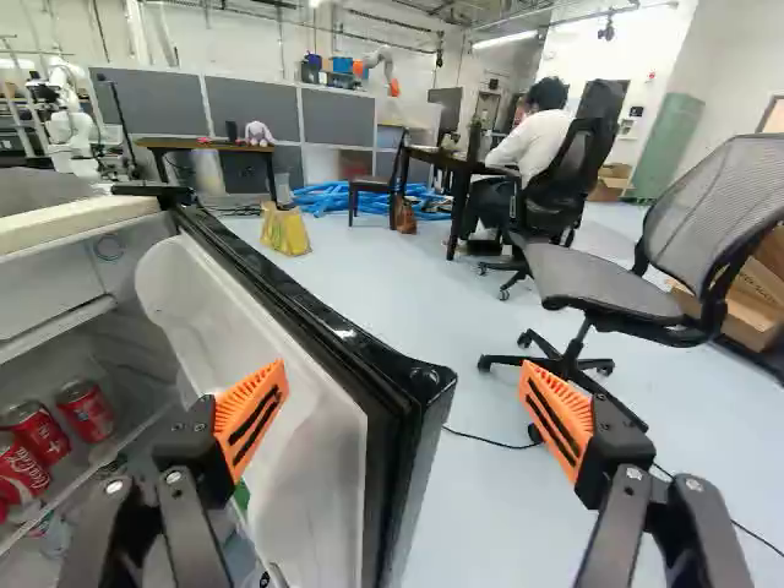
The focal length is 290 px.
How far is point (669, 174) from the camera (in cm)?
517.1
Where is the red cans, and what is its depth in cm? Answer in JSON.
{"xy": [87, 412], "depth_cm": 46.3}
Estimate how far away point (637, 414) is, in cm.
121.2
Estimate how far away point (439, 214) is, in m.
3.551
